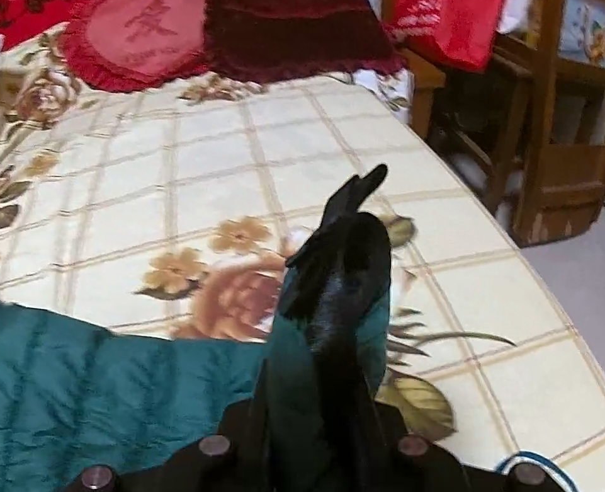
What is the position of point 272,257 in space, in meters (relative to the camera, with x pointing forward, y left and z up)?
(0.341, 0.026, -0.011)

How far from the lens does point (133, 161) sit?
0.479 meters

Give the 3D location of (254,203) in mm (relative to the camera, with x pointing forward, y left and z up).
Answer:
(396, 50, 44)

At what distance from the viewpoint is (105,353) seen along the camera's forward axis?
0.229 m

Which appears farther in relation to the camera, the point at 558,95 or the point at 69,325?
the point at 558,95

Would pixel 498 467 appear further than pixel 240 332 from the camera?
No

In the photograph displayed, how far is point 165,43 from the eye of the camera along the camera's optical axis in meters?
0.761

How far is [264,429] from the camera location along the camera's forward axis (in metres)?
0.082

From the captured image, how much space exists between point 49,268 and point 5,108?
656 mm

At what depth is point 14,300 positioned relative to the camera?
316 millimetres

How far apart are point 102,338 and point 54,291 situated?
5.41 inches

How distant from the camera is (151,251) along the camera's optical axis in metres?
0.355

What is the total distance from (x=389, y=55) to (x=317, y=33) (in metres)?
0.174

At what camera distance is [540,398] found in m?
0.230

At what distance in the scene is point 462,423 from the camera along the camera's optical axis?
22.4cm

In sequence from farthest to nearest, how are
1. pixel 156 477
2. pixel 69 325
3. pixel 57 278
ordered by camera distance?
1. pixel 57 278
2. pixel 69 325
3. pixel 156 477

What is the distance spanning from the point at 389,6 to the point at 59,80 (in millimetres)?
911

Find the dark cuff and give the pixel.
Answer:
(355, 207)
